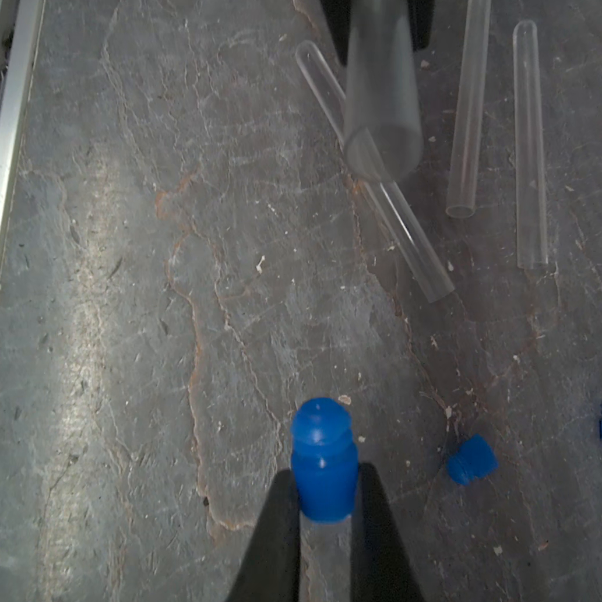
What would you say the width of the blue stopper at (323,458) is? Reply in plain English.
Something like 1.5 centimetres.
How far is it from the blue stopper at (323,458) over to the test tube at (525,38)? Reply in plain English.
approx 28.3 centimetres
